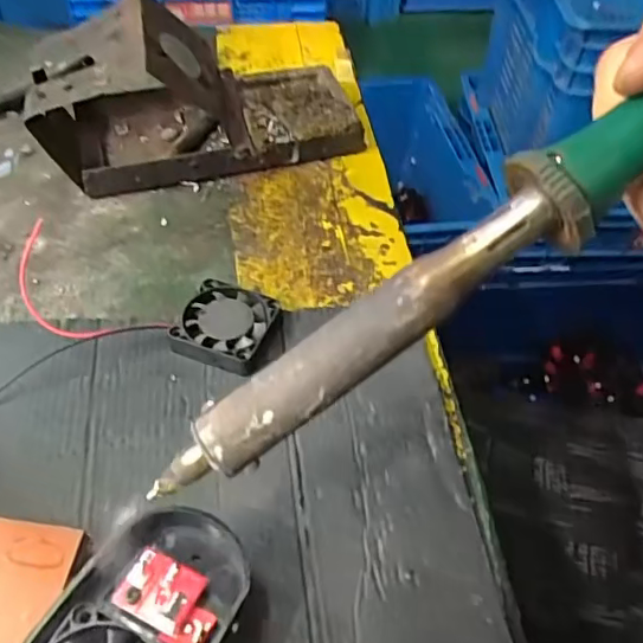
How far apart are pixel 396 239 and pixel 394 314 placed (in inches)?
6.73

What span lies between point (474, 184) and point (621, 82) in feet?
3.00

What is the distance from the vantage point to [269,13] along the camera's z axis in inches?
58.30

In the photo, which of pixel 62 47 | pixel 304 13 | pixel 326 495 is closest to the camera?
pixel 326 495

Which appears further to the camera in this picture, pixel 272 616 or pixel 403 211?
pixel 403 211

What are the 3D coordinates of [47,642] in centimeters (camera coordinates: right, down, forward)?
(-7.8, 9.2, 19.3)

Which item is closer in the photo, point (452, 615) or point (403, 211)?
point (452, 615)

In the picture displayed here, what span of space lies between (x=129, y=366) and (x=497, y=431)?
9.62 inches

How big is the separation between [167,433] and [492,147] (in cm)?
95.2

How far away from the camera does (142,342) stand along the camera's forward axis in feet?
1.00

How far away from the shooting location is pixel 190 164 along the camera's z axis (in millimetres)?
369

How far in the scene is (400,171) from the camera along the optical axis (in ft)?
4.12

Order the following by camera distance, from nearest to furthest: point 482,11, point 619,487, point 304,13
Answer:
point 619,487, point 304,13, point 482,11

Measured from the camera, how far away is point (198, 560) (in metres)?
0.22

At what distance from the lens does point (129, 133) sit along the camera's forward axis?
40.0 centimetres

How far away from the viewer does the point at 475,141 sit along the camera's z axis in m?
1.11

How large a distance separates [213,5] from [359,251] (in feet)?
4.16

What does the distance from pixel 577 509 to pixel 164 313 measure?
0.862 ft

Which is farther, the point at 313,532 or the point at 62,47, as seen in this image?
the point at 62,47

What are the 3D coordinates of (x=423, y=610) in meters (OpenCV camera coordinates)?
(0.036, 0.101, 0.237)

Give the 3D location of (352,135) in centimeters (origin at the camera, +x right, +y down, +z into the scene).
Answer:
(1.8, -10.8, 38.9)

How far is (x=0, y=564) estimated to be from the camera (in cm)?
22.0

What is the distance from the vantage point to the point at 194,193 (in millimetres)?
377
